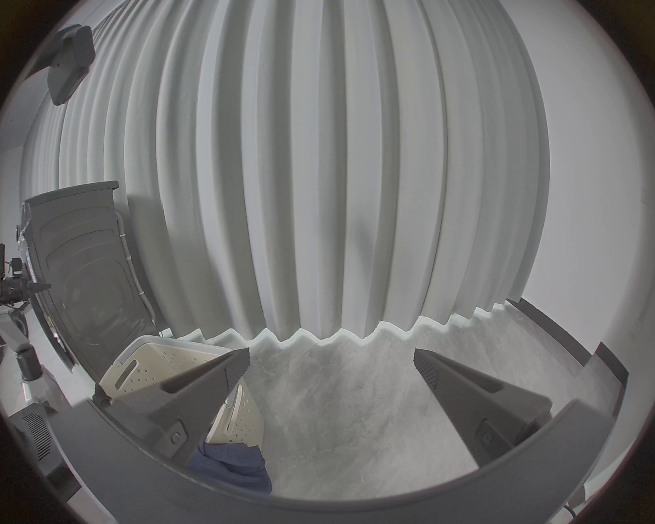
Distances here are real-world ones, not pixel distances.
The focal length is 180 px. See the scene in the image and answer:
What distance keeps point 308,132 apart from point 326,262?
0.468 meters

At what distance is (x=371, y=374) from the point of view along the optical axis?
649mm

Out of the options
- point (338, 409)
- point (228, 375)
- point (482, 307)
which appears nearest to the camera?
point (228, 375)

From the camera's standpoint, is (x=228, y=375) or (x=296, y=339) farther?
(x=296, y=339)

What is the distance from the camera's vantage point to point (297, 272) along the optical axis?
733mm

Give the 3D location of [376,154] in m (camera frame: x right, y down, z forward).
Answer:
(0.166, -0.365, 0.534)

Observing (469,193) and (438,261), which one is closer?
(469,193)

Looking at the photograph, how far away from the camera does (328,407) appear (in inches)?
20.46

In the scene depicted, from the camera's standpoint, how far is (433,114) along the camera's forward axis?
47.9 centimetres

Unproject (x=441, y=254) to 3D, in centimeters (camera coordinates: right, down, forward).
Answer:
(53.3, -3.4, 75.0)

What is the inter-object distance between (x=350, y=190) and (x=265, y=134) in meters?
0.354

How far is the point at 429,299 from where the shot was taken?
2.758ft

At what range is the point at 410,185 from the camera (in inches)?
24.76

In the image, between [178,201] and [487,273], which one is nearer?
[178,201]

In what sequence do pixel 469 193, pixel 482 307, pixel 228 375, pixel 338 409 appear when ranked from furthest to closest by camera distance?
1. pixel 482 307
2. pixel 469 193
3. pixel 338 409
4. pixel 228 375

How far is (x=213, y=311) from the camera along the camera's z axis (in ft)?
2.488

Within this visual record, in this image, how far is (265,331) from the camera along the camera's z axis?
0.852 m

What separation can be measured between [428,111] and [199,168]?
0.904 metres

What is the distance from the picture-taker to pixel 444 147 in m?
0.520

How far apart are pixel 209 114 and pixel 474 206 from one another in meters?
1.094

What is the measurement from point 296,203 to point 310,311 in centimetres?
46.1

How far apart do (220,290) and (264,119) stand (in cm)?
71.3

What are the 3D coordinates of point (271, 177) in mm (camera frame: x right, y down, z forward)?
(-190, -287, 556)
